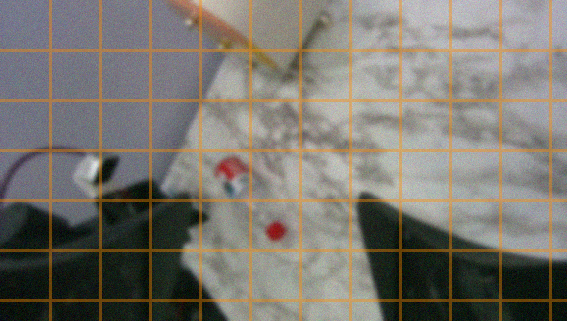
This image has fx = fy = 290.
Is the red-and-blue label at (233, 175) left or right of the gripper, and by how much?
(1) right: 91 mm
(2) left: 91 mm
2
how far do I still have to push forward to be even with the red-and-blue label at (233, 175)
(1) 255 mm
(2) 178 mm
1
